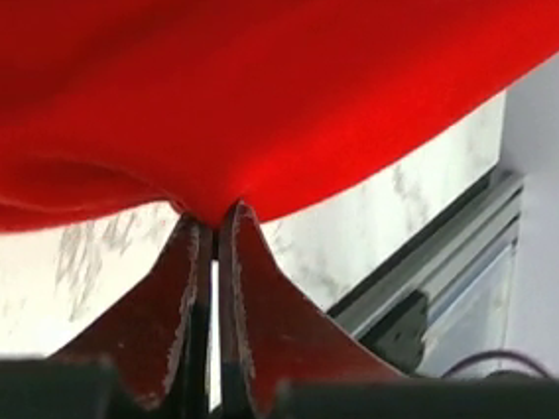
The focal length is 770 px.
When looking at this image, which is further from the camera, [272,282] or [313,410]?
[272,282]

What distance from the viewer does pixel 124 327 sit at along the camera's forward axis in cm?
9.0

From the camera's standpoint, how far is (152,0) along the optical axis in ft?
0.889

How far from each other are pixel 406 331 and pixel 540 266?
0.821 feet

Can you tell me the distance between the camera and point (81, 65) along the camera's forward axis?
9.72 inches

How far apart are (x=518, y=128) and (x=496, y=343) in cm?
23.1

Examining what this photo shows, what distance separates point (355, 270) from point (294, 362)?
449 millimetres

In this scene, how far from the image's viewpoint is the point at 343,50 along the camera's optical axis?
178 millimetres

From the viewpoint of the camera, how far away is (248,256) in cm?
11.9

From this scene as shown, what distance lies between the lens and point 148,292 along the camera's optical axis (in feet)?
0.334

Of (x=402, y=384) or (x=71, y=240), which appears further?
(x=71, y=240)

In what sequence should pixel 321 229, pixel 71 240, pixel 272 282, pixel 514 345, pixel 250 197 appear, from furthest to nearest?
pixel 514 345 > pixel 321 229 > pixel 71 240 > pixel 250 197 > pixel 272 282

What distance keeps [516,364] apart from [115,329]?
0.806 m

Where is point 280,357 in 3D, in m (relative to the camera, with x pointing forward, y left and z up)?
(0.083, 0.000, -0.015)

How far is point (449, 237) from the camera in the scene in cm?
64.4

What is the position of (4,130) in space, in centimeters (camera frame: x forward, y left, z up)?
(20.2, 7.4, 2.1)

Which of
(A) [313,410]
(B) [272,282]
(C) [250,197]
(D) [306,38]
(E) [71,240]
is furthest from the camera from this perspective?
(E) [71,240]

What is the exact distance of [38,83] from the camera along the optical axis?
0.233m

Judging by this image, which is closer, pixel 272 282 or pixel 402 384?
pixel 402 384

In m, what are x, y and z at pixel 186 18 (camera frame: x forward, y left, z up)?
(0.278, 0.035, 0.070)

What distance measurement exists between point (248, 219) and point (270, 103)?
0.035 meters

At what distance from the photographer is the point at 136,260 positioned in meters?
0.346
